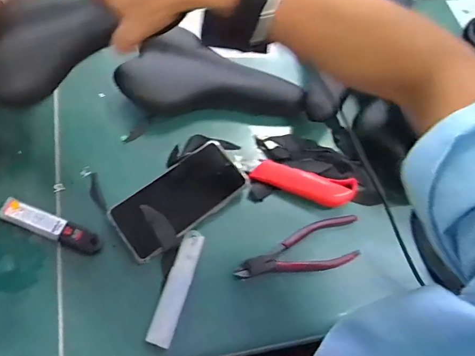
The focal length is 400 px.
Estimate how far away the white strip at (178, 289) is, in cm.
44.5
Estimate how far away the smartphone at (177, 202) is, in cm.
48.8
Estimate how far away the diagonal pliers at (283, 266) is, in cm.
47.6
